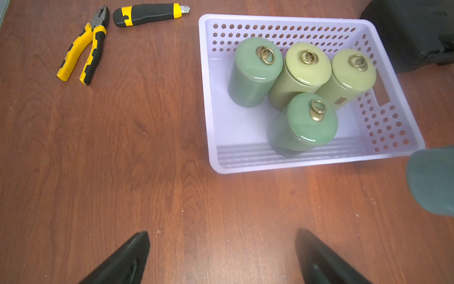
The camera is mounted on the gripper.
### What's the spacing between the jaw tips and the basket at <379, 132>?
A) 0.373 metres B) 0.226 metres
A)

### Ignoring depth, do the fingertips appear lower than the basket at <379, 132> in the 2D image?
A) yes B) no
A)

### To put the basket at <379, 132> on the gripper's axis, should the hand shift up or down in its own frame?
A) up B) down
B)

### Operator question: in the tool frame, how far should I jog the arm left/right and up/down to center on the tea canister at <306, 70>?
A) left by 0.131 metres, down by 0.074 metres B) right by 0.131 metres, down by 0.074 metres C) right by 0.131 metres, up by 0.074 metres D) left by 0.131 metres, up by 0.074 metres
C)

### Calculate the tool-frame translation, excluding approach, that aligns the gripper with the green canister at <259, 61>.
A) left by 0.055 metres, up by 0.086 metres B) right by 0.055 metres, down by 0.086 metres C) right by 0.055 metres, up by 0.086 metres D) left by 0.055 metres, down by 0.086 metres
C)

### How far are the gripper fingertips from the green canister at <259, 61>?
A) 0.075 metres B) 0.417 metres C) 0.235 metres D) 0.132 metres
C)

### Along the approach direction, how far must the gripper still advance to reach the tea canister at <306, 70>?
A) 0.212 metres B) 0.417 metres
A)

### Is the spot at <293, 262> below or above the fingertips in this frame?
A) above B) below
B)

